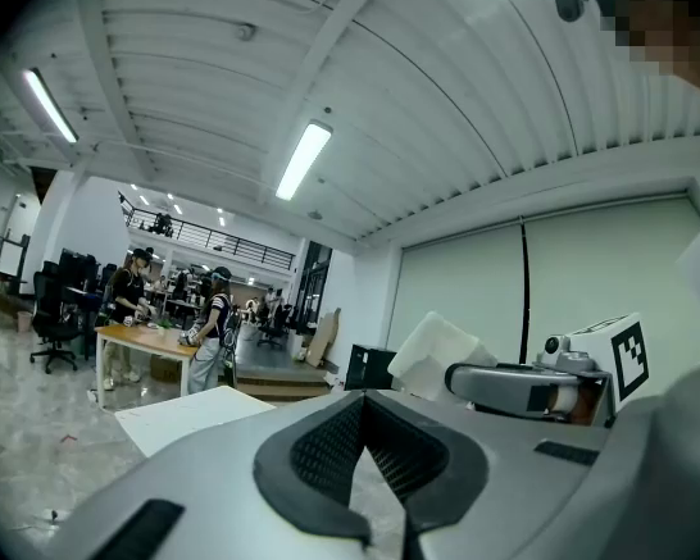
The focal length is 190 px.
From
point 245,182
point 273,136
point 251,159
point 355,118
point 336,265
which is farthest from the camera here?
point 336,265

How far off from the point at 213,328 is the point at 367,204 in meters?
2.448

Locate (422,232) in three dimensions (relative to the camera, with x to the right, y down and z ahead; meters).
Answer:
(0.981, -0.662, 2.524)

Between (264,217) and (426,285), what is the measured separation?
277.6 centimetres

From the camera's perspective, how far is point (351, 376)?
226.8 cm

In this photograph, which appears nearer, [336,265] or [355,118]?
[355,118]

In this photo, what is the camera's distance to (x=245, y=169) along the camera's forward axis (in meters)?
2.263

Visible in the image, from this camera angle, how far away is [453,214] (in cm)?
208.5

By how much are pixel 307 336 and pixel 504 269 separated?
4.120 meters

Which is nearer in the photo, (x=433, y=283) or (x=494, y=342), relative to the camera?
(x=494, y=342)

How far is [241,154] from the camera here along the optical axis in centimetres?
199.5

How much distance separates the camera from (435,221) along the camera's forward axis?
2.308 meters

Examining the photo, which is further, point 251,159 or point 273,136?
point 251,159

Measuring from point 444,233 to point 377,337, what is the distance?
5.831 feet

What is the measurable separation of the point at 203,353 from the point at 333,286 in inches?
123.80

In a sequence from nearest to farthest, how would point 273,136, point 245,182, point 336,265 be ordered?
1. point 273,136
2. point 245,182
3. point 336,265

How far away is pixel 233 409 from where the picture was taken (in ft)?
2.730

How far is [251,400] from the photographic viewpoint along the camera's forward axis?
100.0cm

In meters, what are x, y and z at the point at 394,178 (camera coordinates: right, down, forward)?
(0.494, -1.177, 2.086)

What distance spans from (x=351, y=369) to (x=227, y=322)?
1543 mm

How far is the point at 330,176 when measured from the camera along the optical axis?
2.238 meters

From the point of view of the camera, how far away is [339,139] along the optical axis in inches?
66.08

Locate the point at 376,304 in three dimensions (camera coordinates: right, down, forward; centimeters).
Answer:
(42.1, 39.0, 306.7)
